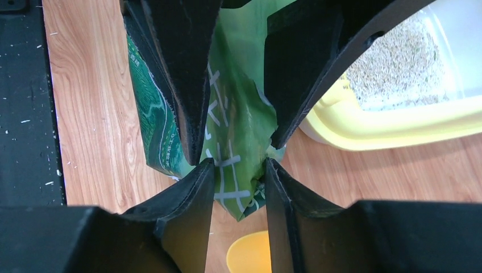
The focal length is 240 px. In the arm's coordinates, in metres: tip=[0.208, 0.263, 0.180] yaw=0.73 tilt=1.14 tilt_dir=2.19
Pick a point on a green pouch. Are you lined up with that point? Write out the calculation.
Green pouch: pixel (241, 114)
Where the gripper would land if it went straight down: (228, 164)
Offset right in the image ≈ 0.000 m
Offset up in the image ≈ 0.021 m
Image right, in the arm's axes = (cos(yaw), sin(yaw)) = (cos(0.73), sin(0.73)) = (0.745, 0.667)
Image up, in the arm's axes = (-sin(yaw), cos(yaw)) = (-0.667, 0.745)
Move = offset right * image right + offset up * image up = 0.000 * (0.745, 0.667) + 0.021 * (-0.667, 0.745) = (-0.014, 0.016) m
New position = tip + move = (0.208, 0.263) + (-0.014, 0.016) = (0.194, 0.279) m
Length of the move = sqrt((-0.014)^2 + 0.016^2) = 0.021 m
Lined up (within 0.02 m)? 0.021 >= 0.02, so no
